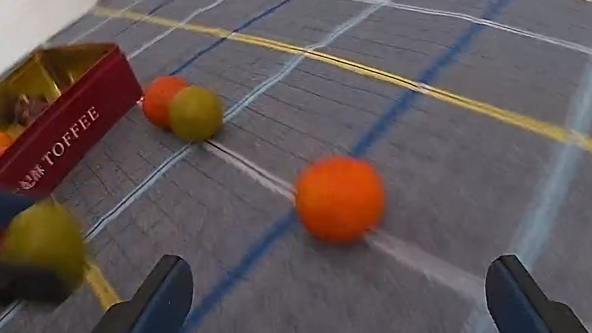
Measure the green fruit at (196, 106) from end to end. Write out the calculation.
Real size ≈ 3.5 cm
Edges: (196, 86), (196, 141)
Apparent size = 141 − 86 = 55 px
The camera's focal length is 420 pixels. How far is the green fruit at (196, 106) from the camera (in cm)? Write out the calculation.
Depth = focal length × real size / apparent size = 420 × 3.5 / 55 = 26.7 cm
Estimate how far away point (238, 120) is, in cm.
27.4
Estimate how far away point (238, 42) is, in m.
0.368
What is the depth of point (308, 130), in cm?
25.4
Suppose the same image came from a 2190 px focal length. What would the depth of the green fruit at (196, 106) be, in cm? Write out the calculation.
Depth = focal length × real size / apparent size = 2190 × 3.5 / 55 = 139.4 cm
